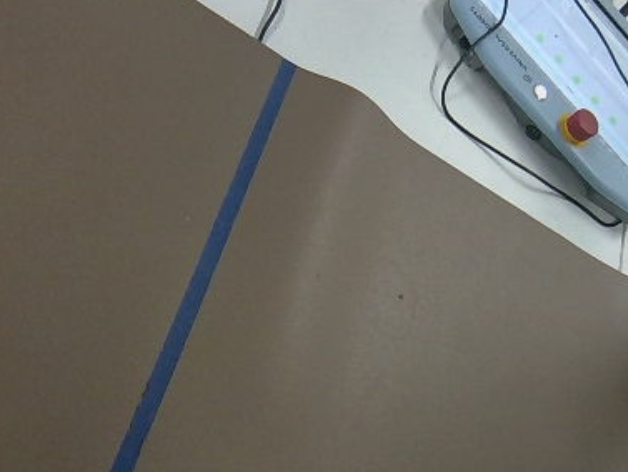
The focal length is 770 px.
more remote of pixel 423,334 and pixel 177,286	pixel 423,334
nearer the camera, pixel 468,249 or pixel 362,391	pixel 362,391
distance pixel 362,391 to pixel 423,334	6.2 centimetres
